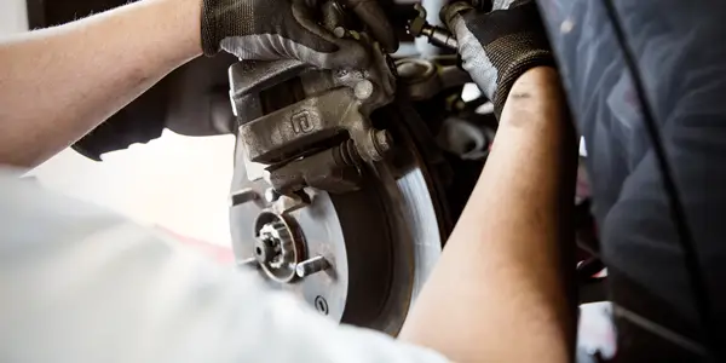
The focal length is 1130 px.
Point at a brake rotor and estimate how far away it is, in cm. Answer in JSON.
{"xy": [344, 241], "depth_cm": 103.0}
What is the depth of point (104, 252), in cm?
70.8
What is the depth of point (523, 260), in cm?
80.5
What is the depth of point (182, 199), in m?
1.450
